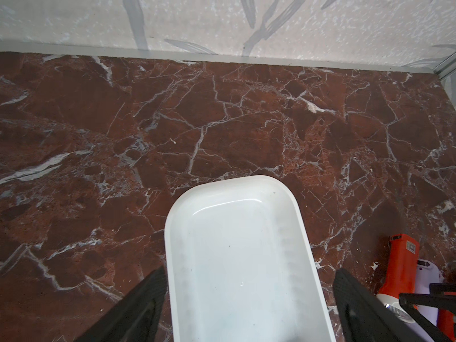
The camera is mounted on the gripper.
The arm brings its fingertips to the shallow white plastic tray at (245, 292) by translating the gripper 0.005 m left, 0.173 m down and 0.102 m forward.
